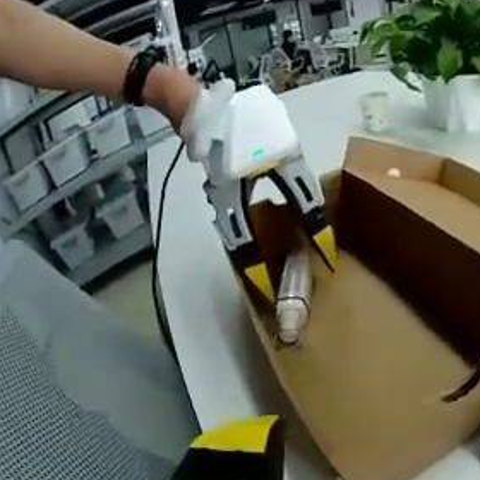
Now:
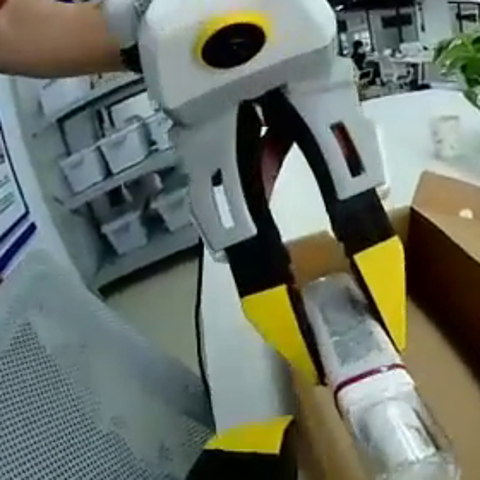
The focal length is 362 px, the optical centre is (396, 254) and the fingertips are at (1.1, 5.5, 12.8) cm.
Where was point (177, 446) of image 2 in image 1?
[154, 421]
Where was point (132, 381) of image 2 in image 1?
[110, 364]
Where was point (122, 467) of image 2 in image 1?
[107, 440]
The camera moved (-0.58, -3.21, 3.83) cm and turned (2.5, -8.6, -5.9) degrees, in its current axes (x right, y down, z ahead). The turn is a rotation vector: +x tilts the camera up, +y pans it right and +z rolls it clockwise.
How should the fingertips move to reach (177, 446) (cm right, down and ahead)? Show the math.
Same point in image 1: (154, 421)
Lens distortion: too large to triangulate
Estimated depth ≈ 21.8 cm
Right of the camera ≈ -17.3 cm
Down from the camera ≈ 15.2 cm
From the fingertips = (right, down, depth) − fingertips = (-17.3, 15.2, 21.8) − (1.1, 5.5, 12.8) = (-18.4, 9.7, 9.0) cm
Between the fingers? no
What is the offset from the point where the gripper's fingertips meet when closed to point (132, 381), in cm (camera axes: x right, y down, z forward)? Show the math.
Same point in image 1: (110, 364)
Lens distortion: too large to triangulate
Estimated depth ≈ 22.4 cm
Right of the camera ≈ -21.5 cm
Down from the camera ≈ 10.4 cm
From the fingertips = (right, down, depth) − fingertips = (-21.5, 10.4, 22.4) − (1.1, 5.5, 12.8) = (-22.6, 4.9, 9.6) cm
Between the fingers? no
